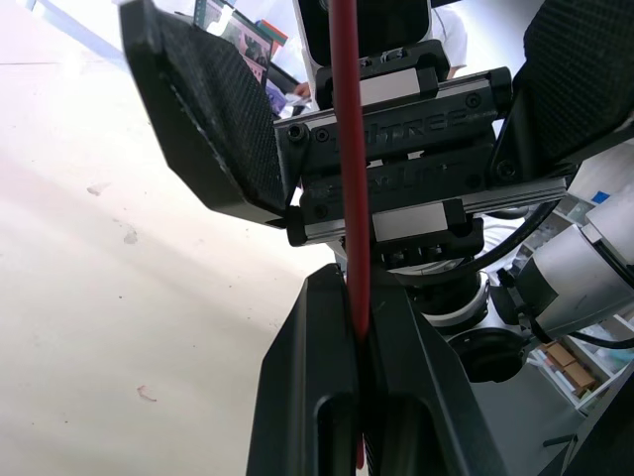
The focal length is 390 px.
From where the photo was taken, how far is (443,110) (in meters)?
0.109

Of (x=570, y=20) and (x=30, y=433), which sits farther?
(x=30, y=433)

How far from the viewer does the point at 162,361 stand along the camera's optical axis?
206 millimetres

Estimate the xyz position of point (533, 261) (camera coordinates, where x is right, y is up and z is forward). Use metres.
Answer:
(0.170, -0.017, 0.296)

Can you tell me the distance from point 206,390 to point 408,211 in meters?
0.156

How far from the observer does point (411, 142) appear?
0.111m

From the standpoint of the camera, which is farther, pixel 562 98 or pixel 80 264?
pixel 80 264

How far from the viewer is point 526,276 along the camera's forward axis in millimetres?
297

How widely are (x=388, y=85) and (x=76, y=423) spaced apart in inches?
6.88

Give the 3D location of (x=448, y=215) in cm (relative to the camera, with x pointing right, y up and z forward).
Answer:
(3.8, 0.7, 11.0)

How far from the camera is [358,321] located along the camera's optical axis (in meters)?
0.068

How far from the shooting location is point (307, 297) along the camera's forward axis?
72mm

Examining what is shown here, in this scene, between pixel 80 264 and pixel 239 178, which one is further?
pixel 80 264

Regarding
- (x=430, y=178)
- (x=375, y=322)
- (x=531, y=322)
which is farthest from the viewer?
(x=531, y=322)

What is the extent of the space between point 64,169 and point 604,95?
1.038 ft

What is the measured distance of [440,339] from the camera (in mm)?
65

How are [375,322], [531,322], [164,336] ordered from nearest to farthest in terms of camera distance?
[375,322] → [164,336] → [531,322]

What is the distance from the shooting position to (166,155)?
0.060 meters

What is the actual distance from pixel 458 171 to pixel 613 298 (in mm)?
223

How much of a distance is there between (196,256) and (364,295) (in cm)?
25.2

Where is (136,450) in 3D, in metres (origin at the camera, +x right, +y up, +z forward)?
(-0.075, -0.089, 0.162)

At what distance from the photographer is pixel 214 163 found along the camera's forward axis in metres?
0.062

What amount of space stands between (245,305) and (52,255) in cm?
12.7
